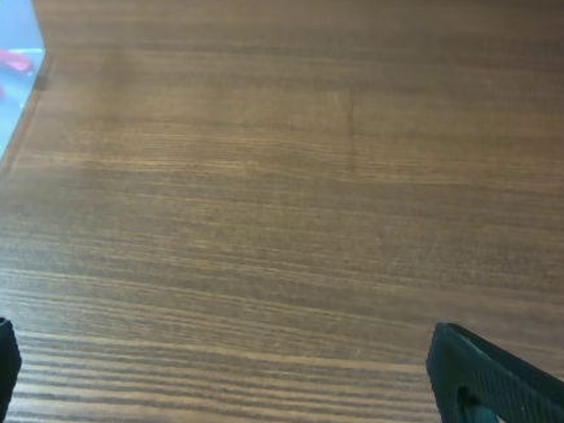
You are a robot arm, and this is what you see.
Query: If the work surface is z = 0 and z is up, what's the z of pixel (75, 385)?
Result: 0.0 cm
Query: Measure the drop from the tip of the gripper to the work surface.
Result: 12.2 cm
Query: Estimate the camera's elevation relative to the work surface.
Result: 21.7 cm
